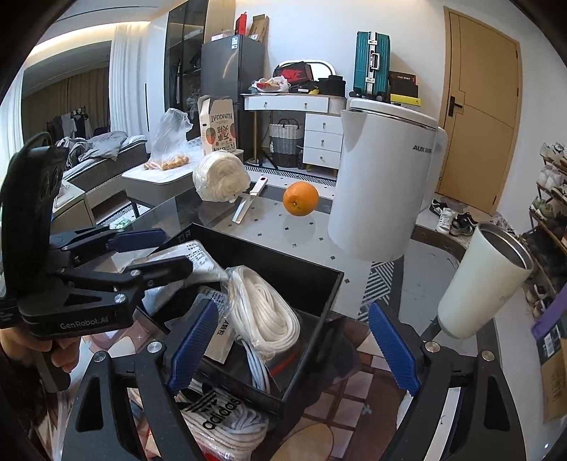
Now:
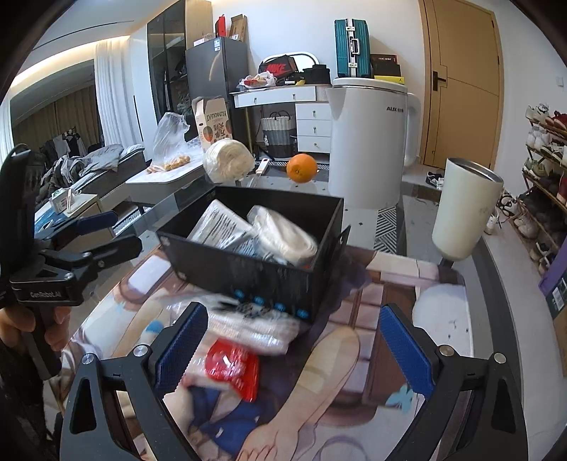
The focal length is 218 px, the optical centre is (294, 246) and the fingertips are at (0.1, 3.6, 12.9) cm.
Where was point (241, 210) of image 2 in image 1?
[218, 258]
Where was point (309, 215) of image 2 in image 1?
[296, 285]
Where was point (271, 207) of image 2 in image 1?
[253, 266]
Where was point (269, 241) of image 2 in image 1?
[240, 321]
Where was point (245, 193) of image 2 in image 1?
[225, 240]
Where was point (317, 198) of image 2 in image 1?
[310, 268]
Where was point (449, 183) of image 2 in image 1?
[471, 258]
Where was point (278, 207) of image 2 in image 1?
[260, 268]
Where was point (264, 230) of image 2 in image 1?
[237, 304]
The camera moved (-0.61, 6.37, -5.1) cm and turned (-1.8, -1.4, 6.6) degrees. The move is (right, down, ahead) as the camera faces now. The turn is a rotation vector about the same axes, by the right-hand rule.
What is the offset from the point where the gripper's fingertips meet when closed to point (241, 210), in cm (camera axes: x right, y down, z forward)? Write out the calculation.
In image 1: (218, 258)
Lens distortion: small
Corrected for the turn = (218, 258) rotated by (1.8, 1.4, -6.6) degrees = (226, 259)
Shift in y = 259 − 210 = 49 px
Pixels from centre = 259 − 246 = 13 px
Depth = (focal length × move down − pixels from centre × move ahead) ÷ shift = (218 × 6.37 − 13 × (-5.1)) ÷ 49 = (1388.66 − (-66.3)) ÷ 49 = 1454.96 ÷ 49 = 29.7 cm
Right of the camera ≈ -7.5 cm
Down from the camera ≈ -5.0 cm
Offset = (right, down, depth) − fingertips = (-7.5, -5.0, 29.7) − (0.1, 3.6, 12.9) = (-7.6, -8.6, 16.8) cm
If I closed now, would that point be between the fingertips? no
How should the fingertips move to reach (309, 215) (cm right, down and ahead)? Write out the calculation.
In image 1: (296, 285)
Lens distortion: small
Corrected for the turn = (296, 285) rotated by (1.8, 1.4, -6.6) degrees = (305, 277)
Shift in y = 277 − 215 = 62 px
Pixels from centre = 277 − 246 = 31 px
Depth = (focal length × move down − pixels from centre × move ahead) ÷ shift = (218 × 6.37 − 31 × (-5.1)) ÷ 62 = (1388.66 − (-158.1)) ÷ 62 = 1546.76 ÷ 62 = 24.9 cm
Right of the camera = (x − centre x) × depth ÷ focal length = (309 − 294) × 24.9 ÷ 218 = 1.7 cm
Down from the camera = (y − centre y) × depth ÷ focal length = (215 − 246) × 24.9 ÷ 218 = -3.5 cm
Offset = (right, down, depth) − fingertips = (1.7, -3.5, 24.9) − (0.1, 3.6, 12.9) = (1.6, -7.1, 12.0) cm
If I closed now, would that point be between the fingertips? no
